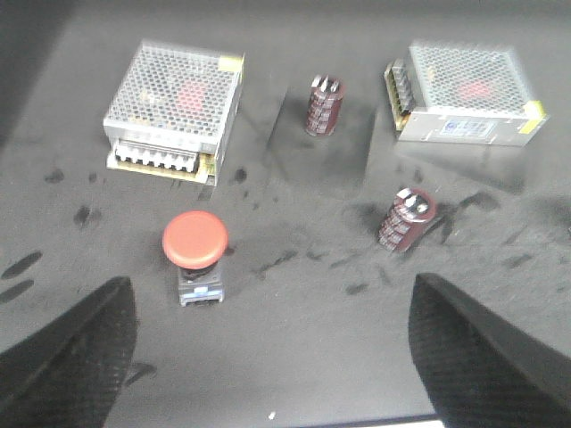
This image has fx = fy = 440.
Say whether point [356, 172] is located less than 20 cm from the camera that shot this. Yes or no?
no

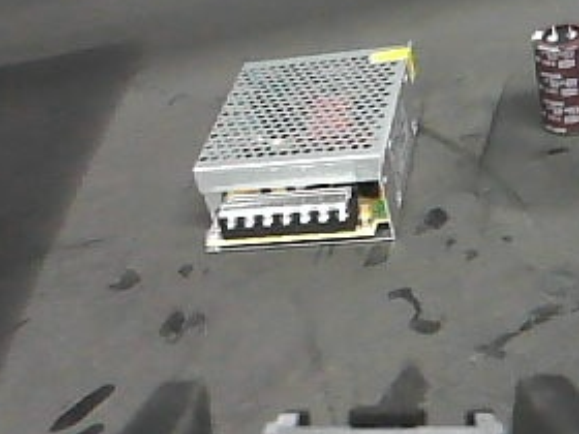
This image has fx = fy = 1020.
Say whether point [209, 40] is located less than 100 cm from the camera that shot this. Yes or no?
yes

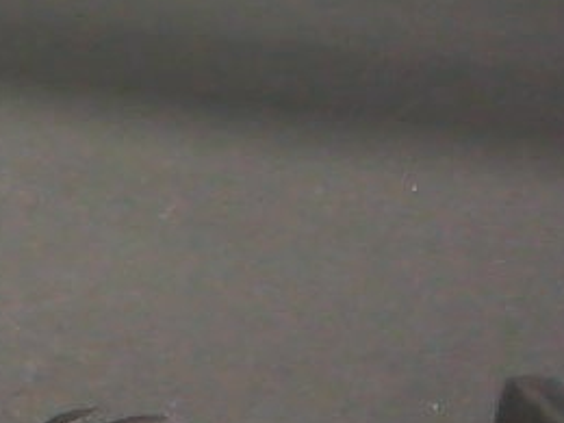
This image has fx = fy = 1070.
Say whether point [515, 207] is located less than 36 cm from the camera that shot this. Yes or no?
no

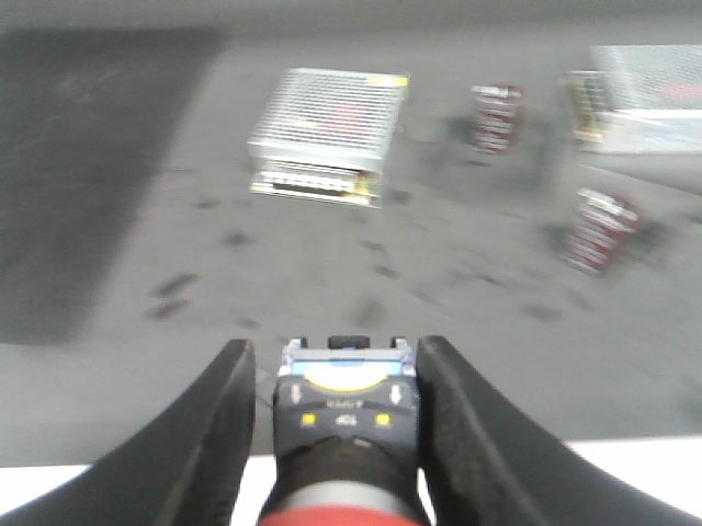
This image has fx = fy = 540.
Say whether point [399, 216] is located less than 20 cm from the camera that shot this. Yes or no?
no

